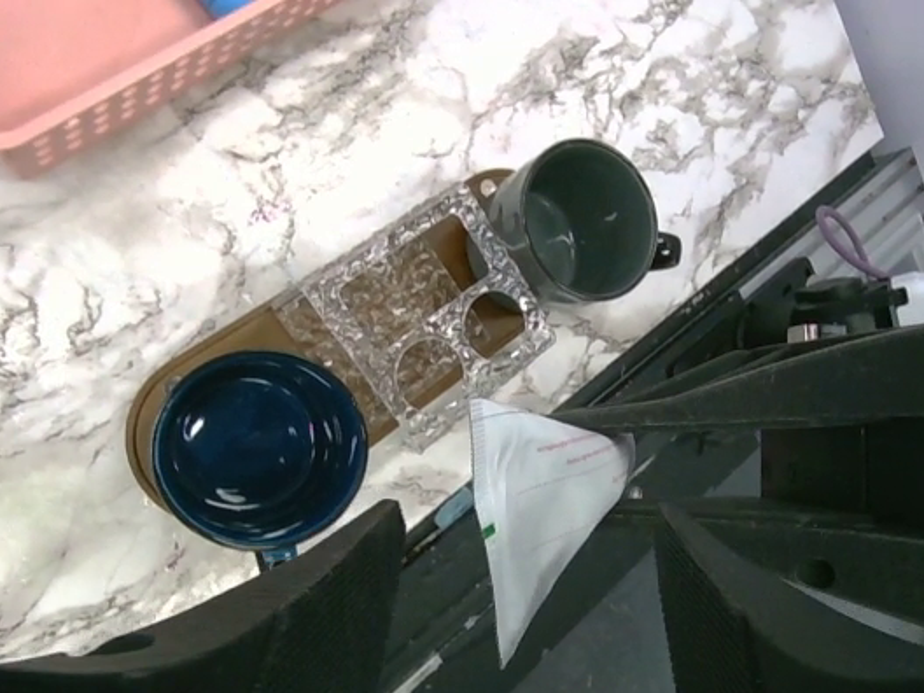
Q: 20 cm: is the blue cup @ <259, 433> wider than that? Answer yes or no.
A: No.
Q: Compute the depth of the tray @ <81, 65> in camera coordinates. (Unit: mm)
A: 348 mm.
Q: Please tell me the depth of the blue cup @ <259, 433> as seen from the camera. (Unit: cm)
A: 37 cm.
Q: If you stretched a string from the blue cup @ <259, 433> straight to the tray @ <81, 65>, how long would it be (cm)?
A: 21 cm.
